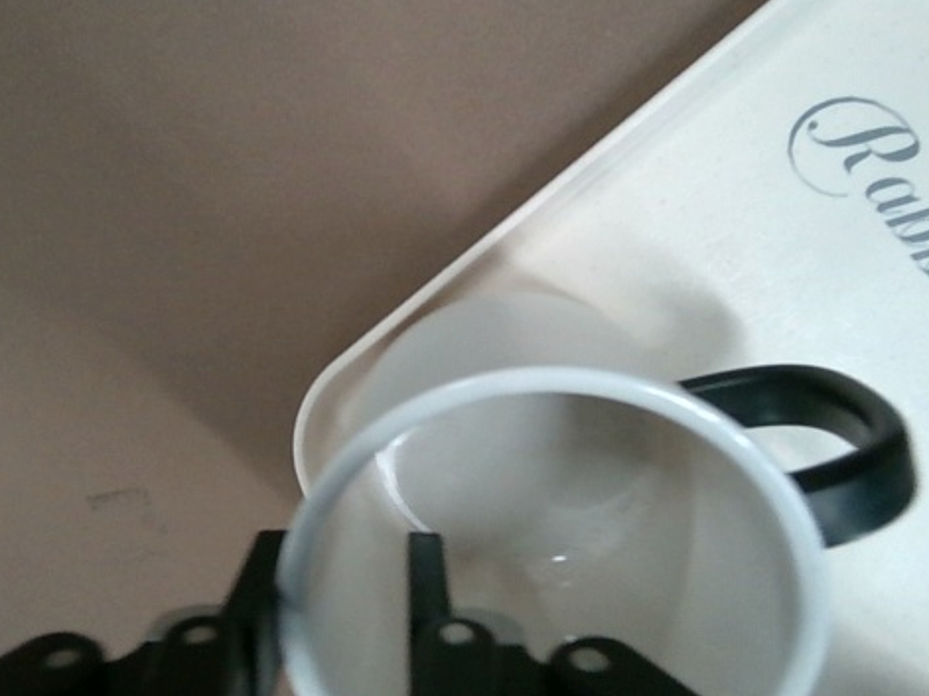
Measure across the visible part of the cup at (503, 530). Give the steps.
Real size ~ 11.4 cm
Endpoints: (282, 549), (911, 496)
Size in pixels = sqrt((911 - 282)**2 + (549 - 496)**2) = 631 px
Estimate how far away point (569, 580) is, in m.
0.21
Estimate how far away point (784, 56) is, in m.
0.19
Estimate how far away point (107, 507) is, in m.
0.24
